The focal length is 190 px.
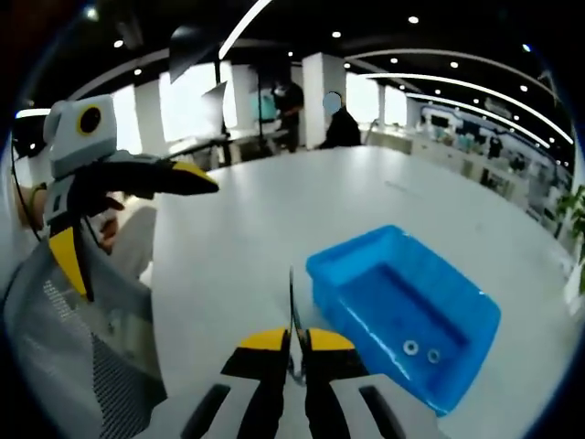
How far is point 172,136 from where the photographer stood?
2.946 meters

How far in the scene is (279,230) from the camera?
11.99 inches

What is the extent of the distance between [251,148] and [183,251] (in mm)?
2405

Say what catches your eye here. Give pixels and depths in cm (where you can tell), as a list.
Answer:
- washers [410, 347]: 13.2 cm
- thin tweezers [294, 314]

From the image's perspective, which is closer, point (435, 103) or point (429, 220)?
point (429, 220)

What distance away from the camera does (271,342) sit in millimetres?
82

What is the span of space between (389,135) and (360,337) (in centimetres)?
336.1

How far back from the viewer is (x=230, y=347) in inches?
5.93

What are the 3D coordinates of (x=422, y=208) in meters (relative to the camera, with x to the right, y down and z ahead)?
(0.283, -0.058, 0.359)

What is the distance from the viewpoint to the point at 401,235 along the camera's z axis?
0.194 m

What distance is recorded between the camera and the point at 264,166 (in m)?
0.633

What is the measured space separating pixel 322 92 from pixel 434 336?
164.83 inches

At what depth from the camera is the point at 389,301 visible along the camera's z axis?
0.181 metres

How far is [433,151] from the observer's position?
73.15 inches

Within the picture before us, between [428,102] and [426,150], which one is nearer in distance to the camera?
[426,150]

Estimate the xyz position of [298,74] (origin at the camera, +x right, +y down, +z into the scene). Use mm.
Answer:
(85, -3710, 3342)

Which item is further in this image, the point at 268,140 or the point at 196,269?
the point at 268,140

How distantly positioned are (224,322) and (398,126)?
5901mm
